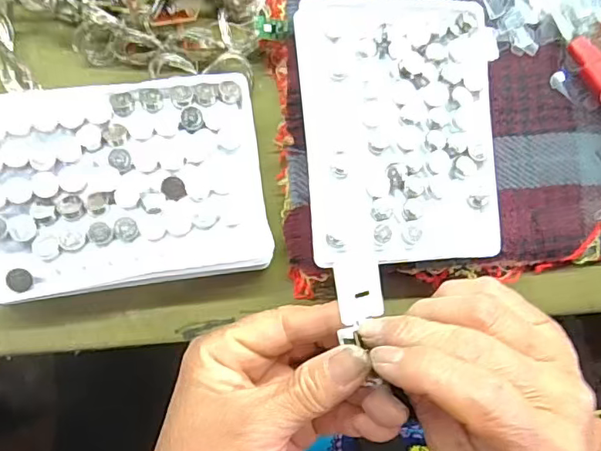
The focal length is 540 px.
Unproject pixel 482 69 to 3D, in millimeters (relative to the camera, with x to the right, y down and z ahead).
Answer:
(94, -79, 276)

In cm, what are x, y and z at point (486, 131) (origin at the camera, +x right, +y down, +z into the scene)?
(9.5, -4.7, 27.1)

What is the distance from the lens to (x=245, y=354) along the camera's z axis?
23.3 centimetres

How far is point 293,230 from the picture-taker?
27.1 cm

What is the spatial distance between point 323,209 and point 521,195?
11.2 centimetres

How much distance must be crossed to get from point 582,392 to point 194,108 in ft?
0.69

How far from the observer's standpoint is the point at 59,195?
25.8cm

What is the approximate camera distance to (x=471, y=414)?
168mm

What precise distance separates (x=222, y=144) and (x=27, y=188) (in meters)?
0.09

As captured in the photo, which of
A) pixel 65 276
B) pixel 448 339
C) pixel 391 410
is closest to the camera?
pixel 448 339

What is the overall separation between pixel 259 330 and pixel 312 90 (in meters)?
0.12

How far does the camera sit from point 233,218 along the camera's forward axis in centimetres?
25.9

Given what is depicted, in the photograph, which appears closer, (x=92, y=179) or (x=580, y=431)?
(x=580, y=431)

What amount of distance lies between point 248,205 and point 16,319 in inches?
4.91

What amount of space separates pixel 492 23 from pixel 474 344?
194 millimetres

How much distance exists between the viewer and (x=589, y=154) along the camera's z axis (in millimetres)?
289

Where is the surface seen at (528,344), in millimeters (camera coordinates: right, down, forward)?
(90, 46, 198)

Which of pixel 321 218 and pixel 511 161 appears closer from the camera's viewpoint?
pixel 321 218

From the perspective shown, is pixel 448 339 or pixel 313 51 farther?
pixel 313 51

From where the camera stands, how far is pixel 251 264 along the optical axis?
267 mm

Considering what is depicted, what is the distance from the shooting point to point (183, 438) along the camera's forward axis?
213 mm

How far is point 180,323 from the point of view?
0.27m

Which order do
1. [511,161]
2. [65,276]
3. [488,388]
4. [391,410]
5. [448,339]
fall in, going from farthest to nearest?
[511,161] > [65,276] > [391,410] > [448,339] > [488,388]
